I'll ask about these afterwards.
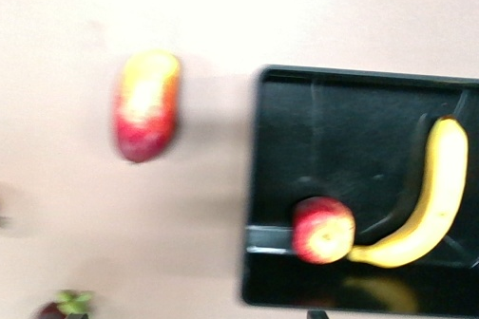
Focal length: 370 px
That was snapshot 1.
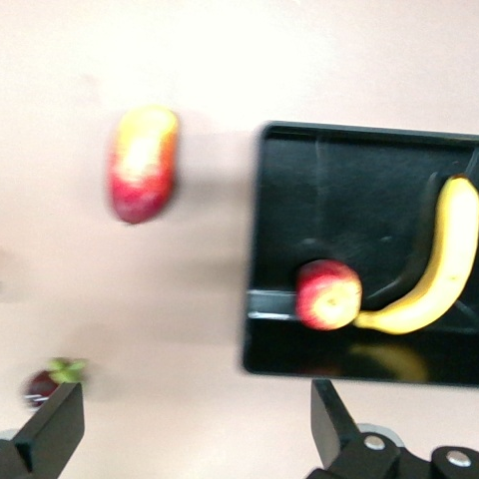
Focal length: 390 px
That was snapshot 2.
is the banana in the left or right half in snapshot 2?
Right.
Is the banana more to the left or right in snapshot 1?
Right.
